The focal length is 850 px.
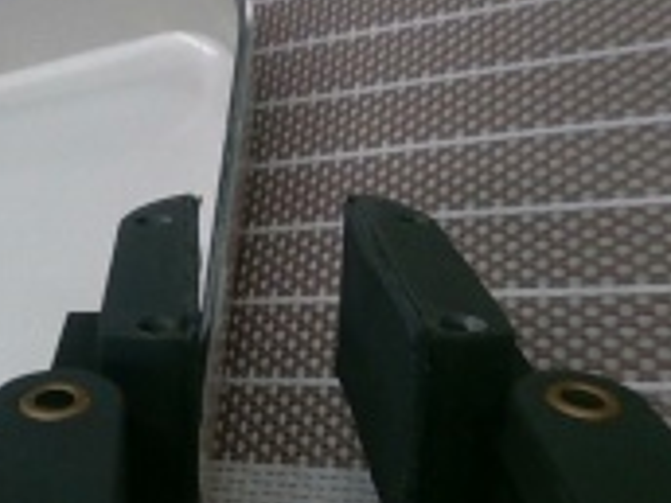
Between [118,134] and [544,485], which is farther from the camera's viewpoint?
[118,134]

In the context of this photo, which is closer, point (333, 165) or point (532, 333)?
point (532, 333)

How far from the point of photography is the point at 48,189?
161 mm

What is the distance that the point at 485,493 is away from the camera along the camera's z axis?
70mm

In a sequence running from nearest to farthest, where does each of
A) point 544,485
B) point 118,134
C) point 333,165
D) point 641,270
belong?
point 544,485 < point 641,270 < point 333,165 < point 118,134

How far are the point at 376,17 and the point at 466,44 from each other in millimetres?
18

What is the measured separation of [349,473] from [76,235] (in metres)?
0.069

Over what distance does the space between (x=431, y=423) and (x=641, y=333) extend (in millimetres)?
54

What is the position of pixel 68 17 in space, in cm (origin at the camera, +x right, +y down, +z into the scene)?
(-5.6, -4.9, 16.9)

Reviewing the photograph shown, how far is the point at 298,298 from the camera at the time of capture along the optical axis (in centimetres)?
13.1

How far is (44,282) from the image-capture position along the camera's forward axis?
14.9cm

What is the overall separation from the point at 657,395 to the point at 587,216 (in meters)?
0.026

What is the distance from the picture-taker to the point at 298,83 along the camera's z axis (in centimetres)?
15.1

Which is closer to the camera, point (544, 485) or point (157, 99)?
point (544, 485)

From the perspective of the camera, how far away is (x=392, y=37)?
14.8cm

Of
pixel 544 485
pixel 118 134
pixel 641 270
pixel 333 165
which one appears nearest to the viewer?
pixel 544 485

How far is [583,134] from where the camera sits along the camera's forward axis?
128mm

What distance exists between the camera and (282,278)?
0.134m

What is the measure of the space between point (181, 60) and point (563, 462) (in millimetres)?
126

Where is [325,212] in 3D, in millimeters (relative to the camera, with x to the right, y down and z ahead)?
(-2, -6, 136)

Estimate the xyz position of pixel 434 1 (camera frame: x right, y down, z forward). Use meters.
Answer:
(0.017, -0.043, 0.148)

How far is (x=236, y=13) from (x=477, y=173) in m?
0.052

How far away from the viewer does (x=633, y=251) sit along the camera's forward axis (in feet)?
0.386
